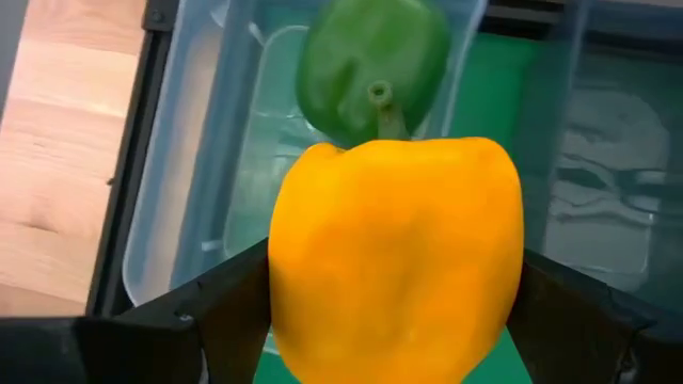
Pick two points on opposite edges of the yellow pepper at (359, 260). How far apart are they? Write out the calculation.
Physical size ~ 6.2 cm
Edges: (269, 262), (521, 259)
Size in the image = sqrt((521 - 269)**2 + (262 - 259)**2) = 252 px
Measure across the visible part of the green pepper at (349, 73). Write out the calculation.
Physical size ~ 7.2 cm
Edges: (298, 73), (443, 73)
Size in the image = 443 - 298 = 145 px
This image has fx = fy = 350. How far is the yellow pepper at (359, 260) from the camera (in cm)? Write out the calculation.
Distance = focal length * physical size / size in the image = 350 * 6.2 / 252 = 8.6 cm
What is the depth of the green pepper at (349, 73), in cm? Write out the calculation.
Distance = focal length * physical size / size in the image = 350 * 7.2 / 145 = 17.4 cm
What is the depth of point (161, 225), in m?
0.25
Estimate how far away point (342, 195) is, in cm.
7.9
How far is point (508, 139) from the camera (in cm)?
22.9
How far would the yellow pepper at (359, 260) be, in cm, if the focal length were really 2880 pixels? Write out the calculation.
Distance = focal length * physical size / size in the image = 2880 * 6.2 / 252 = 70.9 cm
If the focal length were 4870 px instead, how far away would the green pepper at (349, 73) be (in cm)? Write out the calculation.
Distance = focal length * physical size / size in the image = 4870 * 7.2 / 145 = 241.8 cm
